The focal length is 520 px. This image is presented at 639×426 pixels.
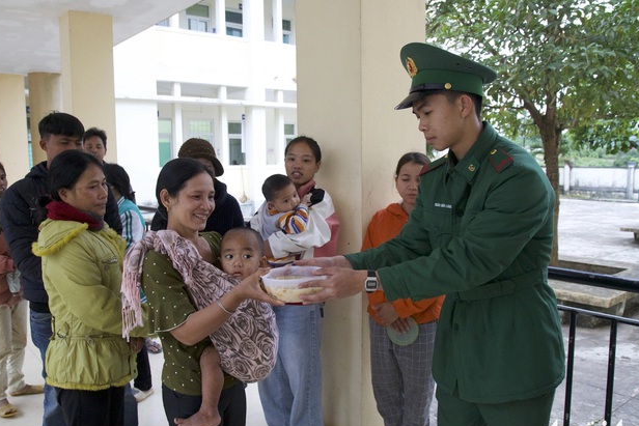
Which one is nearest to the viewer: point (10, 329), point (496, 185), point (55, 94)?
point (496, 185)

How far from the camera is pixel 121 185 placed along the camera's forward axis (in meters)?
3.16

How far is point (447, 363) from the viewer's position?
1.72m

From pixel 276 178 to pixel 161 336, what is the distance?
1.01m

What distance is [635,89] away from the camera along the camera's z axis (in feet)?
17.1

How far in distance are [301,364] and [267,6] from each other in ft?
55.2

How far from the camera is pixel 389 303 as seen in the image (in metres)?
2.28

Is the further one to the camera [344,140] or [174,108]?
[174,108]

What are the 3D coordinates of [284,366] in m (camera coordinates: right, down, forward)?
(-0.17, 0.74, 2.50)

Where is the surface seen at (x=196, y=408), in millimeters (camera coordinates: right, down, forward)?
(-391, 623, 1637)

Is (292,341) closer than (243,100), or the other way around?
(292,341)

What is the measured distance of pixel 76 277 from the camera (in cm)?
180

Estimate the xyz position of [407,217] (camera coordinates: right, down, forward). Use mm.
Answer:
(392, 19, 2367)

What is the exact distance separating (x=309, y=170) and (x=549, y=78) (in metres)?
2.96

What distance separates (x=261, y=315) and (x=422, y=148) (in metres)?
1.47

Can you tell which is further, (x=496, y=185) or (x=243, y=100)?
(x=243, y=100)

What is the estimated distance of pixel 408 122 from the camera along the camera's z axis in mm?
2688

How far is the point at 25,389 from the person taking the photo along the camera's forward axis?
10.8 feet

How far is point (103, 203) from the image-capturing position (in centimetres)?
201

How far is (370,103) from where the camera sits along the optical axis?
99.0 inches

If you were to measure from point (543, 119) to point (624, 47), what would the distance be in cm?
192

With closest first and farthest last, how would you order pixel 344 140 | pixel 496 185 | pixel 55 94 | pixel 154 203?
pixel 496 185 → pixel 344 140 → pixel 55 94 → pixel 154 203

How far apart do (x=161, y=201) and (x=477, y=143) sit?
3.45 feet
